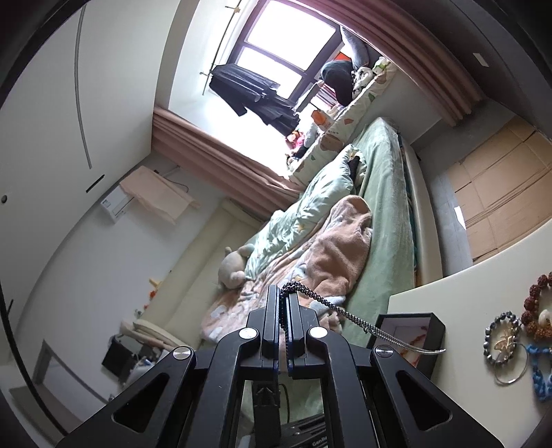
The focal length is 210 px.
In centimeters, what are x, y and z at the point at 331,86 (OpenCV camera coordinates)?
(46.9, -136.4, 152.9)

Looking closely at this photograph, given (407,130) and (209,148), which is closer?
(407,130)

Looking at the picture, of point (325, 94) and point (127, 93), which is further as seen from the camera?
point (325, 94)

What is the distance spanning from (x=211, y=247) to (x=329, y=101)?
7.124 ft

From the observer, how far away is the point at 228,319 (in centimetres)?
133.2

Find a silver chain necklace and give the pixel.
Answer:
(345, 315)

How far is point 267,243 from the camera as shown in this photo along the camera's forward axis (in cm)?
157.4

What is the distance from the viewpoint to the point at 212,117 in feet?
7.335

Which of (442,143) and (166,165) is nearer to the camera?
(442,143)

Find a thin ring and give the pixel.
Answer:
(511, 365)

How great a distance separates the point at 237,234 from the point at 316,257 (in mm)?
2089

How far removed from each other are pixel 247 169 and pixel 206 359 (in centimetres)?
220.2

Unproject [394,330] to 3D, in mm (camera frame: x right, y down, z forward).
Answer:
(203, 164, 309)

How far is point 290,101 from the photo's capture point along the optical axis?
2.127m

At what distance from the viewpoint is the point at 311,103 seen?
156.2cm

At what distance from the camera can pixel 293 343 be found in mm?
75

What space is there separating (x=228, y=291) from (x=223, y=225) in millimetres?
1099

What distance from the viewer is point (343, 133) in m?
1.538

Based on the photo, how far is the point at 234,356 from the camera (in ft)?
0.207
